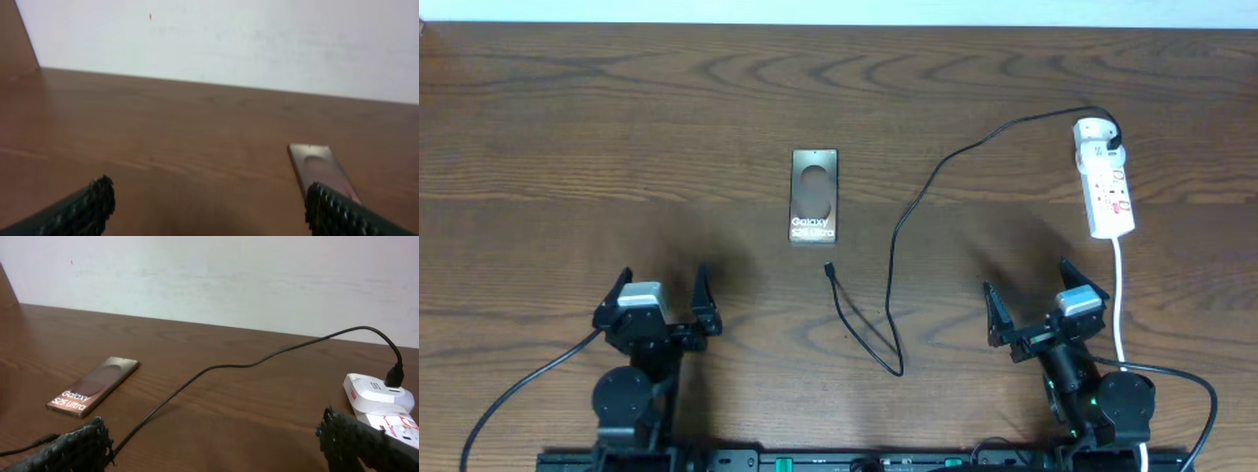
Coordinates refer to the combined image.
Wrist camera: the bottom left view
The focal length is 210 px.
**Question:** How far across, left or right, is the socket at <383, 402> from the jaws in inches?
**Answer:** 9.2 inches right

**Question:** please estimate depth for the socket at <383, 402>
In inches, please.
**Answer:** 11.0 inches

